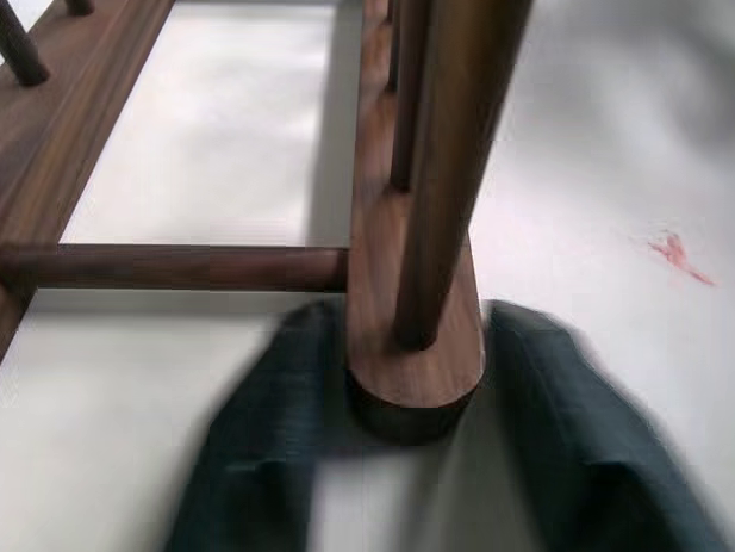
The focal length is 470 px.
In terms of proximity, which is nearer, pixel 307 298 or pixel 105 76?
pixel 307 298

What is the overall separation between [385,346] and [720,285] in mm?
86

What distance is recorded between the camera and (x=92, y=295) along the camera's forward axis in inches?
4.18

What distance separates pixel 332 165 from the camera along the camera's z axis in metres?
0.13

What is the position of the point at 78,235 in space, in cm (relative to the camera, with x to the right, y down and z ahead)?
(-7.5, -1.0, 11.9)

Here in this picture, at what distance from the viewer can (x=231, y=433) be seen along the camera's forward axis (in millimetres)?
69

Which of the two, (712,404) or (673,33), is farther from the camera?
(673,33)

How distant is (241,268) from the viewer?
103 millimetres

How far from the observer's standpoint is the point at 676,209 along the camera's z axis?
126 mm

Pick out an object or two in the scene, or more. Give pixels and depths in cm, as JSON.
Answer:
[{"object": "wooden dish rack", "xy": [412, 371], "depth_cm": 8.4}, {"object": "table", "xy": [219, 142], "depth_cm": 13.9}]

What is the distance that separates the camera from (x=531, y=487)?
8.1 centimetres

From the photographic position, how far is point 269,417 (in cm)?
7.1

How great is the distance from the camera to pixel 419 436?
0.09 metres

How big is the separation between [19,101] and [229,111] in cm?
6.1

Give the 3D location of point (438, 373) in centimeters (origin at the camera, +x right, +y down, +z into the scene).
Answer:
(1.3, 1.7, 8.3)

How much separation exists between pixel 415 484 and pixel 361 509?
0.01 metres

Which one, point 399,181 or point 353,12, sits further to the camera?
point 353,12

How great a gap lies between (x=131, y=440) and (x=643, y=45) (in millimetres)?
205
